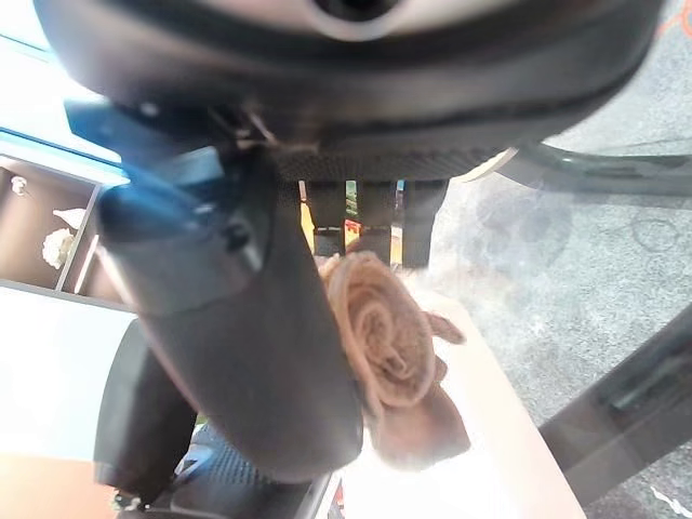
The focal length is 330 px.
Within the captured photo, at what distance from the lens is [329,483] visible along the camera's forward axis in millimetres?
147

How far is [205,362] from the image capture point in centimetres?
6.3

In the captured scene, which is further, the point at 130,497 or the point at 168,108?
the point at 130,497

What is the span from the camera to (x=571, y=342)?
1.839 feet

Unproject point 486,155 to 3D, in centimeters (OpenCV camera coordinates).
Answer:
(2.7, -2.2, 6.1)

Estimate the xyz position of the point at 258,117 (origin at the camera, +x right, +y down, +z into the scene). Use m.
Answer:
(-0.013, -0.024, 0.051)

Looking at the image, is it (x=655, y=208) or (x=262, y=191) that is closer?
(x=262, y=191)

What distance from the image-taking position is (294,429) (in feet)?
0.257

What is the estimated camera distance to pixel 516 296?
0.694m

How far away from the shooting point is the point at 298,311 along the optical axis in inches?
2.63

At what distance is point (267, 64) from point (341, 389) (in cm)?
7.0

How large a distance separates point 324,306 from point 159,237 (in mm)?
37

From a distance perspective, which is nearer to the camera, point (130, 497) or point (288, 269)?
point (288, 269)

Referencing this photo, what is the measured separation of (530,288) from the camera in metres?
0.670

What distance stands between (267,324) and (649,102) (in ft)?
2.772

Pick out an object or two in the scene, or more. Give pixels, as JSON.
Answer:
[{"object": "bunched cloth", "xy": [384, 346]}]

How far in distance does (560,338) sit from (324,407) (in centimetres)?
64.2

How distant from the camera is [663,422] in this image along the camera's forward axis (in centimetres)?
19.9
